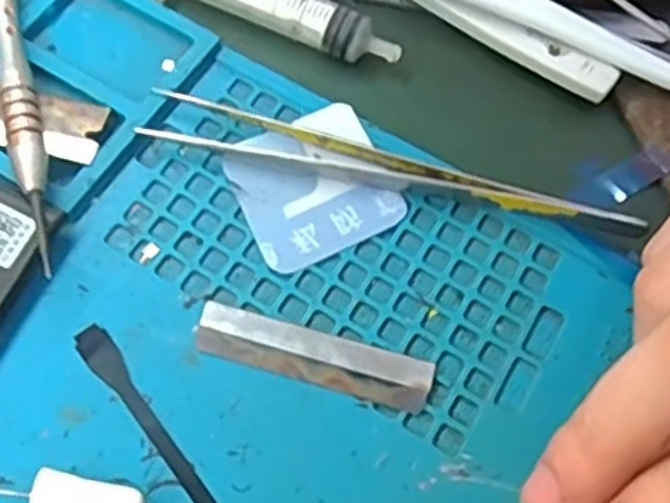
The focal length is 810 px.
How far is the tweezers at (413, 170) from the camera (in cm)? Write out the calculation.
Opposite edges: (162, 96), (616, 212)
Physical size across the line of sight ≈ 12.6 cm
Size in the image = sqrt((616 - 162)^2 + (212 - 96)^2) = 469 px
Depth = focal length * physical size / size in the image = 810 * 12.6 / 469 = 21.8 cm
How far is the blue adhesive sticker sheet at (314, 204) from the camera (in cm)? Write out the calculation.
Opposite edges: (238, 204), (371, 142)
Physical size across the line of sight ≈ 3.9 cm
Size in the image = sqrt((371 - 238)^2 + (204 - 142)^2) = 147 px
Depth = focal length * physical size / size in the image = 810 * 3.9 / 147 = 21.5 cm
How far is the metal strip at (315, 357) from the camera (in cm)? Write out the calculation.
Opposite edges: (197, 325), (430, 391)
Physical size across the line of sight ≈ 5.8 cm
Size in the image = sqrt((430 - 197)^2 + (391 - 325)^2) = 242 px
Depth = focal length * physical size / size in the image = 810 * 5.8 / 242 = 19.4 cm
